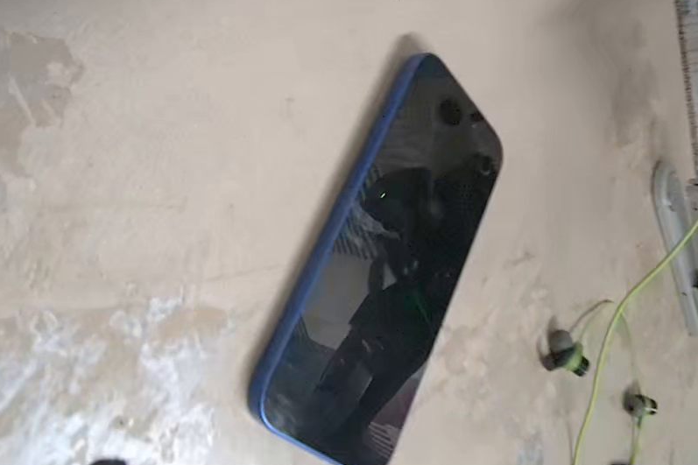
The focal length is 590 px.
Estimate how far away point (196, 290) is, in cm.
17.1
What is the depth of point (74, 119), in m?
0.15
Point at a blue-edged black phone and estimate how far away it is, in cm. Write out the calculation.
Position in the image: (342, 364)
Edges: (308, 449), (461, 87)
Span in pixels = √((461 - 308)² + (449 - 87)²) = 393 px
Physical span ≈ 14.5 cm
Distance = focal length × physical span / span in pixels = 590 × 14.5 / 393 = 21.8 cm
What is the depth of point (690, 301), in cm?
46.2
